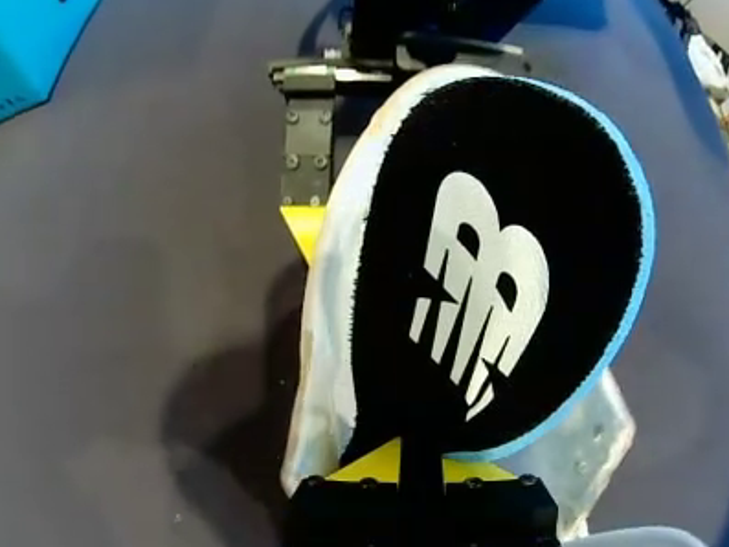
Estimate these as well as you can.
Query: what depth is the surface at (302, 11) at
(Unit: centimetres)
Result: 24.2 cm
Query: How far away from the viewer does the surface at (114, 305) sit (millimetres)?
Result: 191 mm
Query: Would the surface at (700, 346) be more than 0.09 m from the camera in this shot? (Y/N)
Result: Y
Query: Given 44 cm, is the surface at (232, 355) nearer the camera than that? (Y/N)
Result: Y
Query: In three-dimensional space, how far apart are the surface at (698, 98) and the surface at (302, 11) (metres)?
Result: 0.403 m
